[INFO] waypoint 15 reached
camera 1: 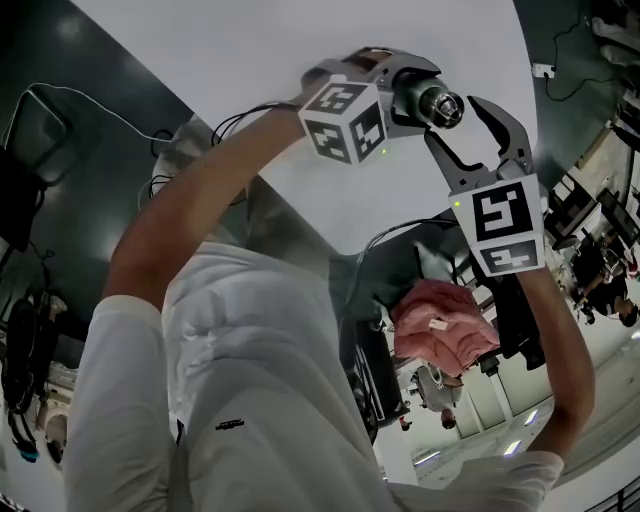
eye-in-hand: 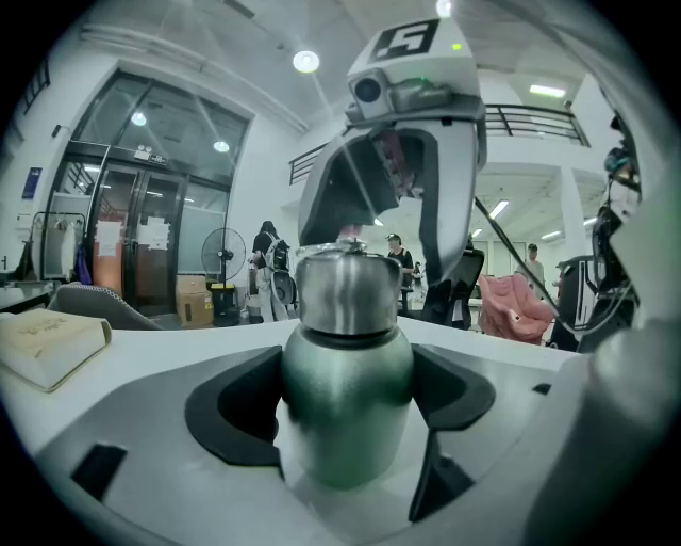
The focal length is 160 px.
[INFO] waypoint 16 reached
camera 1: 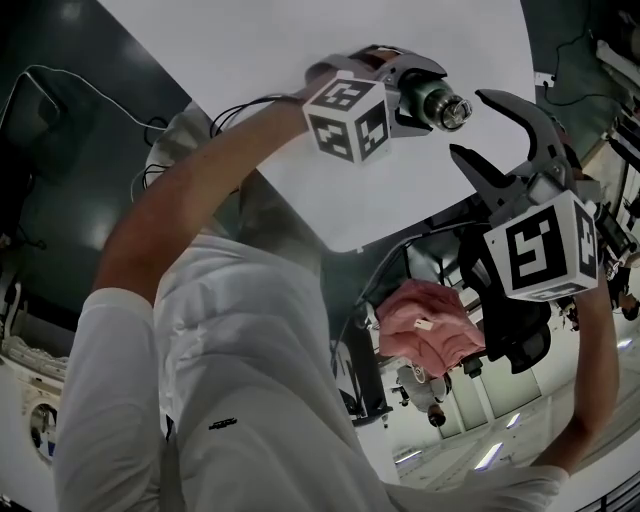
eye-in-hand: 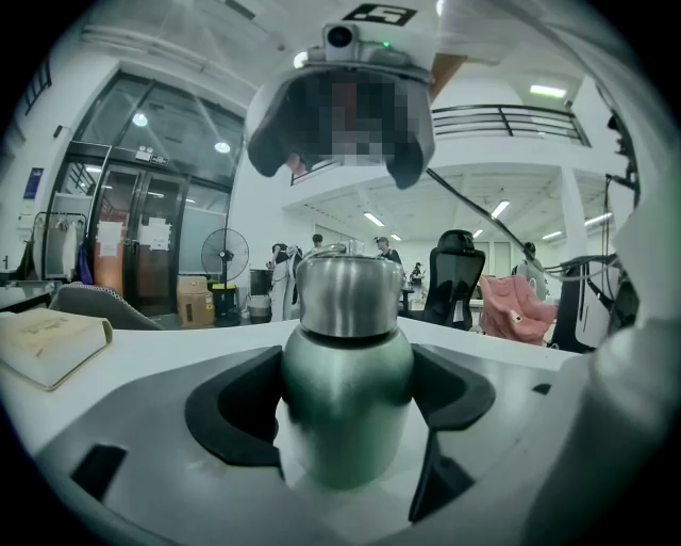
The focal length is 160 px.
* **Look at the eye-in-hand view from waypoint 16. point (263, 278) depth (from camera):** 2.66 m.
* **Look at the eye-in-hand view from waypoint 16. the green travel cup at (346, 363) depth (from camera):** 0.07 m.
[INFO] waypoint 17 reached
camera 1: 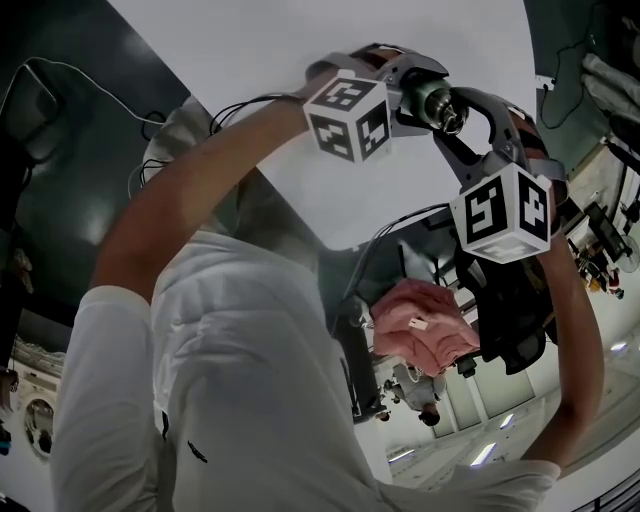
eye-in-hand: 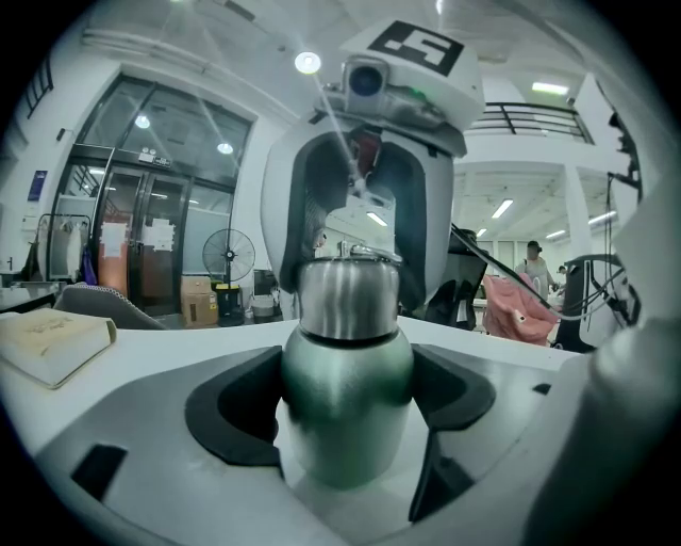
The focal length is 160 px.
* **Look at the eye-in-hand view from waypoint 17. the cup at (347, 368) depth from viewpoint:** 0.06 m.
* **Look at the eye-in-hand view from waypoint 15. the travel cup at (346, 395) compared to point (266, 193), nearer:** The travel cup at (346, 395).
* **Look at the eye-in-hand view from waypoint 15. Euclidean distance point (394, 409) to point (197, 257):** 3.55 m.
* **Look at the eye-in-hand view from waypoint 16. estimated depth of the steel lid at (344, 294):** 0.07 m.
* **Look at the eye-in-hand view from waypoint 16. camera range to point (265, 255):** 3.16 m.
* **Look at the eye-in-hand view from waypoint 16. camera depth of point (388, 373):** 0.07 m.
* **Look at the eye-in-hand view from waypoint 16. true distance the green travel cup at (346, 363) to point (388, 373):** 0.02 m.
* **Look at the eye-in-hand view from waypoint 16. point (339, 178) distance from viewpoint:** 2.75 m.
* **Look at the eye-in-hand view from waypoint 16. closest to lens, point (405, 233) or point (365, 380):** Point (365, 380).
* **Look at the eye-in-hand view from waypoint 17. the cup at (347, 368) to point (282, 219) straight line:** 0.07 m.
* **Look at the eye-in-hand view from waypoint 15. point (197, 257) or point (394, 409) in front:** Point (394, 409).
